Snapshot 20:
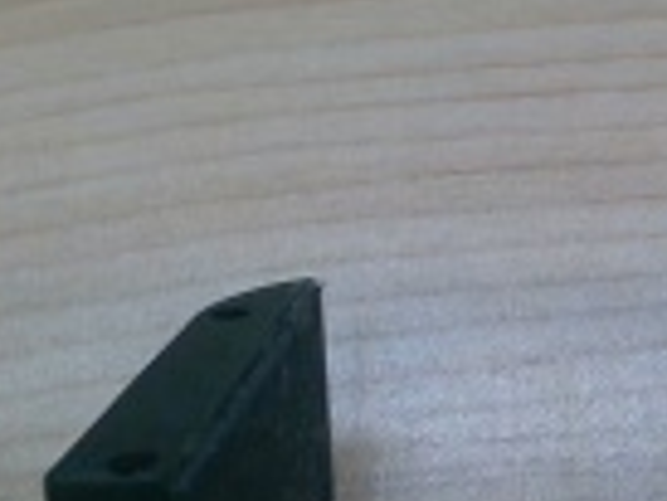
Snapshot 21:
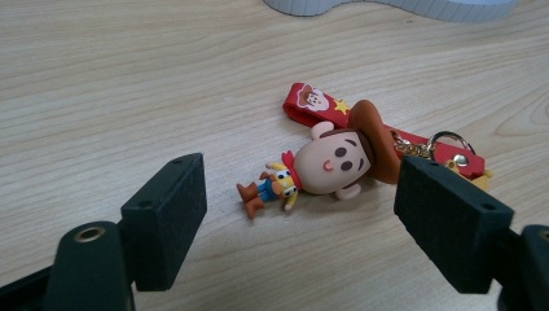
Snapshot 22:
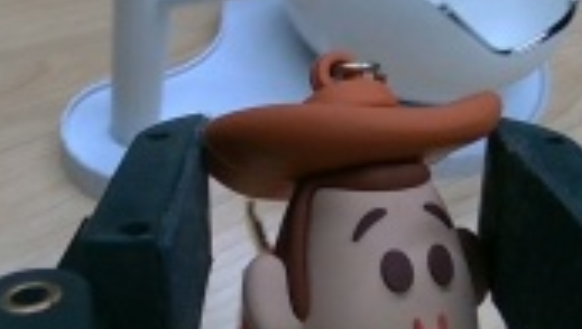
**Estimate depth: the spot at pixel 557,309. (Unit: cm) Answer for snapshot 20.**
Approx. 11.4 centimeters

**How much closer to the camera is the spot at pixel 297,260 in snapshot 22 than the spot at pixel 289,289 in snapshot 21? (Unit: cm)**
2.1 centimeters

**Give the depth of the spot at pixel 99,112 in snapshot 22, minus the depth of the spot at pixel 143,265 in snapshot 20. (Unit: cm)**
17.0 centimeters

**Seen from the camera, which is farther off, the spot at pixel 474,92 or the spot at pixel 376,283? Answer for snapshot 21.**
The spot at pixel 474,92

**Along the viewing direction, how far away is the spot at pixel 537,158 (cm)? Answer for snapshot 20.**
Approx. 12.5 centimeters

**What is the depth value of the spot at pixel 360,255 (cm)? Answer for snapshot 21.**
Approx. 12.2 centimeters

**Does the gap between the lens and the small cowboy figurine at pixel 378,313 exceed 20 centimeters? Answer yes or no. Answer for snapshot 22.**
No

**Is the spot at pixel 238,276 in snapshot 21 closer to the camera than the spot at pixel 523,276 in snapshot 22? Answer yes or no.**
No

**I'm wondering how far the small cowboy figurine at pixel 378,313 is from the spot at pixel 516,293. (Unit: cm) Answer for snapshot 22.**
Approx. 1.8 centimeters

